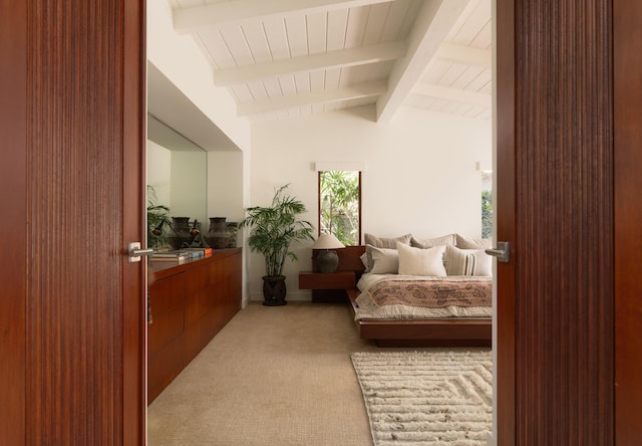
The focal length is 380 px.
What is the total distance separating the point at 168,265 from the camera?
2.68 meters

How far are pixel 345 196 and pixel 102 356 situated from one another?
4.73m

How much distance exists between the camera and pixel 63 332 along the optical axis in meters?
0.87

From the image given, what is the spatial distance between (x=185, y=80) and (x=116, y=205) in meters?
2.00

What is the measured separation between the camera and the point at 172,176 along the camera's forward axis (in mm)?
3834

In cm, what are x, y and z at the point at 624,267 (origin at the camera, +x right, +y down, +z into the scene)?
(58, 9, 73)

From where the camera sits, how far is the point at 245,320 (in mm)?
4250

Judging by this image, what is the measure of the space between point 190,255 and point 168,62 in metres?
1.50

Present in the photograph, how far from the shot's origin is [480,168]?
18.4 feet

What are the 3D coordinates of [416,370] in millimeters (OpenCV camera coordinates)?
(695, 1066, 2748)

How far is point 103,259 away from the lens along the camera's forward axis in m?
1.04

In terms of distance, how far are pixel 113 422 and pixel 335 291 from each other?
4.21 metres

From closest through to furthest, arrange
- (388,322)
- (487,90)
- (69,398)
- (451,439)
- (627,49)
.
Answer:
1. (627,49)
2. (69,398)
3. (451,439)
4. (388,322)
5. (487,90)

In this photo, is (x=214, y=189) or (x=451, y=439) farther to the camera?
(x=214, y=189)

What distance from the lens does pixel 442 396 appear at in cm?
232

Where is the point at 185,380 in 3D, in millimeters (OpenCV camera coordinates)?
(-933, 1078, 2600)

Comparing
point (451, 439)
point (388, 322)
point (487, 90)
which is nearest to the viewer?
point (451, 439)

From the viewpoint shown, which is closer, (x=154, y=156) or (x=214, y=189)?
(x=154, y=156)

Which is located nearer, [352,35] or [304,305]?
[352,35]

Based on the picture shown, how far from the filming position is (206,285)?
11.1 ft

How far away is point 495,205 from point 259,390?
186 cm

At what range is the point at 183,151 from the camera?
4125 mm

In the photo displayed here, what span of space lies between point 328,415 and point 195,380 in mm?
1029
